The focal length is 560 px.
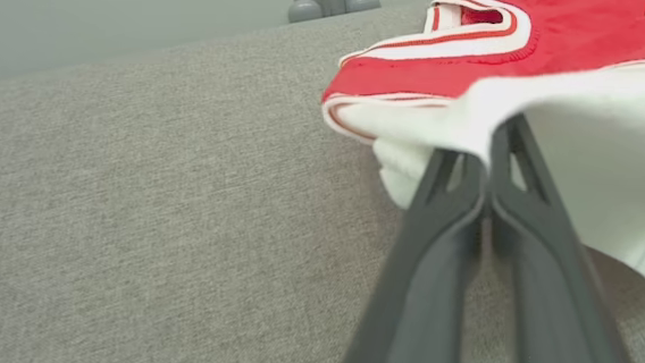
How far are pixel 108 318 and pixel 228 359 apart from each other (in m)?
0.047

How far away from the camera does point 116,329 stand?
0.690 ft

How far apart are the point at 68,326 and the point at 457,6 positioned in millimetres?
220

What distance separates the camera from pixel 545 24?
25.8cm

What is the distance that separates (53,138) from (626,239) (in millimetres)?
262

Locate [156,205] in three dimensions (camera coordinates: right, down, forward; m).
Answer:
(-0.064, 0.008, 0.250)

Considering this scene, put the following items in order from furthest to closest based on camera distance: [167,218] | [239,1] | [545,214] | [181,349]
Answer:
[239,1]
[167,218]
[181,349]
[545,214]

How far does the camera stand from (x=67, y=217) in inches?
9.98

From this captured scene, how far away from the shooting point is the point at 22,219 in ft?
0.846

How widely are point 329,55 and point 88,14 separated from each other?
0.416 metres

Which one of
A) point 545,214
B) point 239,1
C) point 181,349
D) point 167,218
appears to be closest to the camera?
point 545,214

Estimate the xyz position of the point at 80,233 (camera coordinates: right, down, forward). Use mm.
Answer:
(-90, 18, 245)

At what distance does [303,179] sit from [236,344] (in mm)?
73

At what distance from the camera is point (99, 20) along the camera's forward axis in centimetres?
65.2

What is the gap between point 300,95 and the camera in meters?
0.292

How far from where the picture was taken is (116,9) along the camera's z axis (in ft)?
2.119

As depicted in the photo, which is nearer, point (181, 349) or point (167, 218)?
point (181, 349)

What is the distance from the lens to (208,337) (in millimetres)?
201

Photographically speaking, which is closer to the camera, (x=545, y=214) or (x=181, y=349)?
(x=545, y=214)

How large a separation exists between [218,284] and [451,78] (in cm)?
11.3

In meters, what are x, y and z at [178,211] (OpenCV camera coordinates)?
(-0.055, 0.010, 0.245)

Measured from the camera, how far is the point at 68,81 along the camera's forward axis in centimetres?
34.8

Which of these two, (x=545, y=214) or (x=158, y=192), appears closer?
(x=545, y=214)
